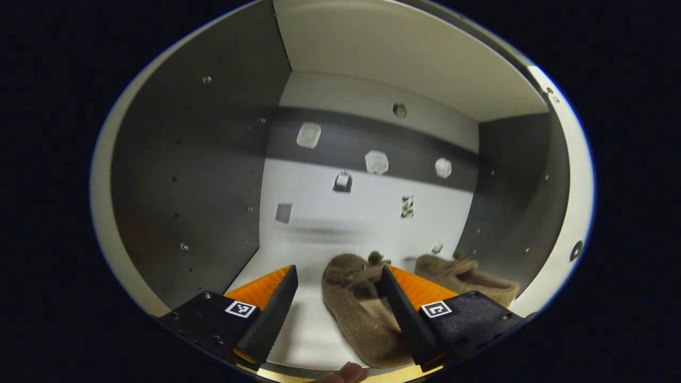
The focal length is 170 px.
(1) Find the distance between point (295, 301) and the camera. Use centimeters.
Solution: approx. 18.2 centimeters
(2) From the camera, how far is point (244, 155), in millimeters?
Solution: approx. 200 millimeters
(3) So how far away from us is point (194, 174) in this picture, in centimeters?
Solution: approx. 10.8 centimeters
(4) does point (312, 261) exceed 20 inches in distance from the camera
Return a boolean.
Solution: false
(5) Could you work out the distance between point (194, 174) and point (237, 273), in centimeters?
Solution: approx. 19.2 centimeters
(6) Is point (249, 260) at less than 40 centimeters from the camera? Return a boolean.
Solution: true
